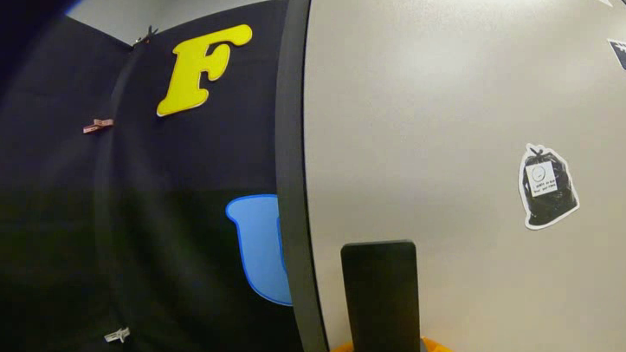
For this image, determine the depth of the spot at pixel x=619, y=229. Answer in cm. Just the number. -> 9.9
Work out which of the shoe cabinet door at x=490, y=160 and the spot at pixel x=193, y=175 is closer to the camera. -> shoe cabinet door at x=490, y=160
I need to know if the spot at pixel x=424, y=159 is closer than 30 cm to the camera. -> yes
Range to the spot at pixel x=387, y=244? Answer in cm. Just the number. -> 10.5
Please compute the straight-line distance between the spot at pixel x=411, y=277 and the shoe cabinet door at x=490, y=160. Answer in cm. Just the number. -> 8.1
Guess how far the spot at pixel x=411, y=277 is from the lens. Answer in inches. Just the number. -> 4.0
